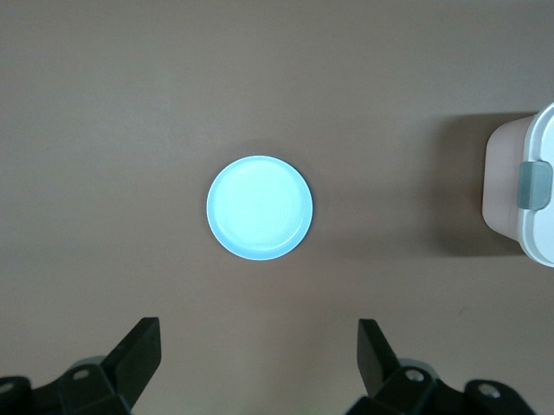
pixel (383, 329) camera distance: 64.6 cm.
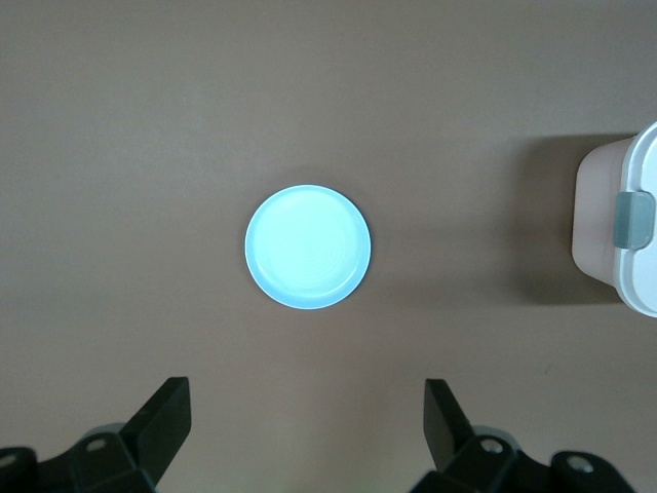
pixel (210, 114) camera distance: 57.6 cm.
